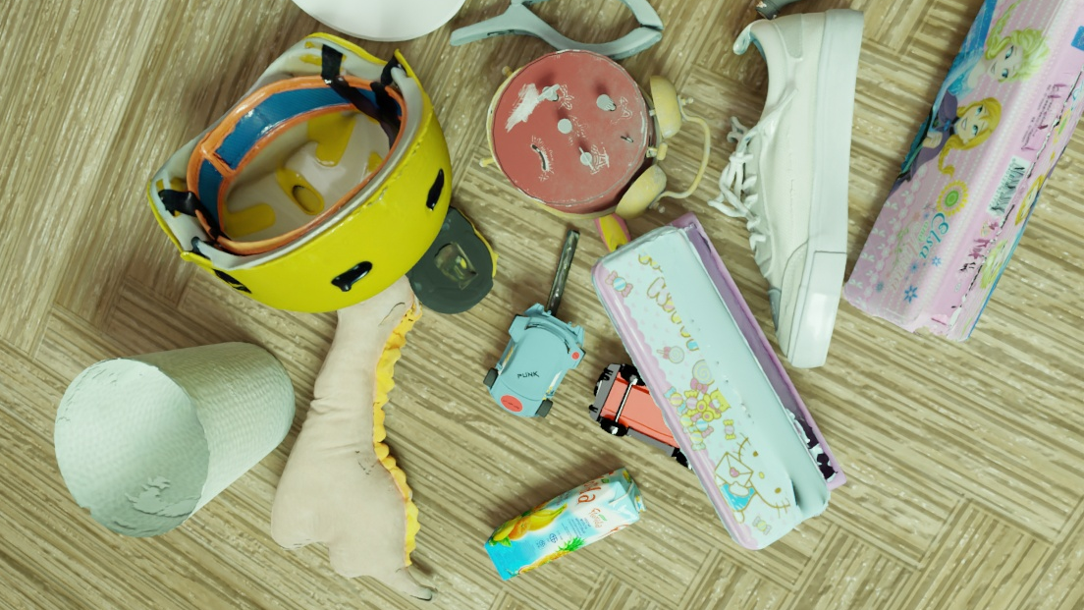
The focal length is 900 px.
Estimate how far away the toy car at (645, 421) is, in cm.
67.0
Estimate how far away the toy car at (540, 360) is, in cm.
68.6
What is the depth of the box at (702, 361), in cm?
61.2
